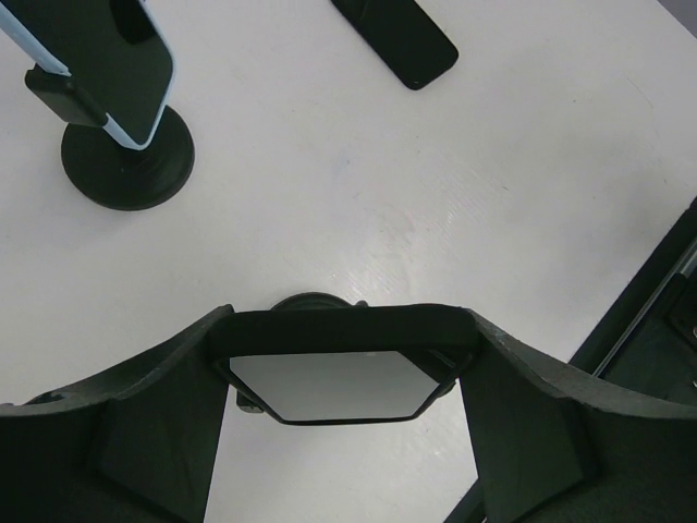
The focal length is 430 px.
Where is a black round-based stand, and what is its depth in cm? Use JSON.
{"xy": [122, 179], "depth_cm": 37.2}
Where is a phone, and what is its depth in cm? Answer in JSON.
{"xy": [107, 44], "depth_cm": 22.4}
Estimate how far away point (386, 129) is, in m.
0.446
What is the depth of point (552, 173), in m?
0.472
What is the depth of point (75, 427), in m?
0.060
